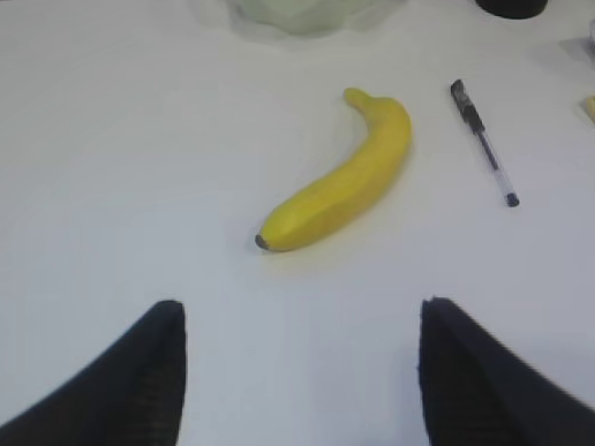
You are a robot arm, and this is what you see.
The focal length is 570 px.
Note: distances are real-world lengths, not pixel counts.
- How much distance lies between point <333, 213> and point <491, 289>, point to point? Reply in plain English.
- Between point <333, 213> and point <491, 289>, the distance is 5.0in.
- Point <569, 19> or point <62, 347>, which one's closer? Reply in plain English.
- Depth-wise, of point <62, 347> and point <569, 19>, the nearer is point <62, 347>.
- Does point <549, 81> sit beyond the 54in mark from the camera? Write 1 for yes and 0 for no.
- 0
